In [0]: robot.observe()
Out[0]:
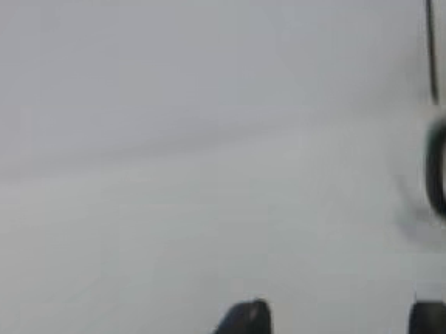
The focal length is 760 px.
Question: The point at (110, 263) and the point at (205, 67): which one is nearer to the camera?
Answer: the point at (110, 263)

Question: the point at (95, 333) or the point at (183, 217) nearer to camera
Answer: the point at (95, 333)

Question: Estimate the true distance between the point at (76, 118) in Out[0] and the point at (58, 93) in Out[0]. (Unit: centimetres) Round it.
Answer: ~2 cm

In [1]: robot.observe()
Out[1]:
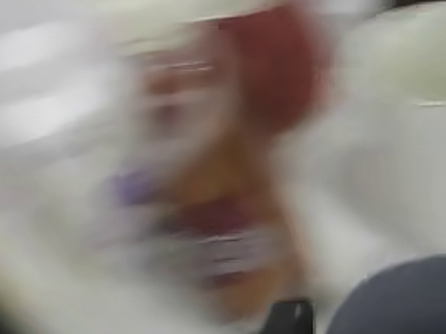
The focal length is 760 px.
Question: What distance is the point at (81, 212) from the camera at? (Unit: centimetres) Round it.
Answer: ~46 cm

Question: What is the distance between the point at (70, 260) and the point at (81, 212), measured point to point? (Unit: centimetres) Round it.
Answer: ~4 cm

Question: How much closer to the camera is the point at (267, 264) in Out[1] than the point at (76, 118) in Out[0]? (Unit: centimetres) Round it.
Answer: 15 cm

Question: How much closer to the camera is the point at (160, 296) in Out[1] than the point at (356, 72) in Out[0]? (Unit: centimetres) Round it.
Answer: 9 cm

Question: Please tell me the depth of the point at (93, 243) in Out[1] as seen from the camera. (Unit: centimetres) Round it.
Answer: ~43 cm

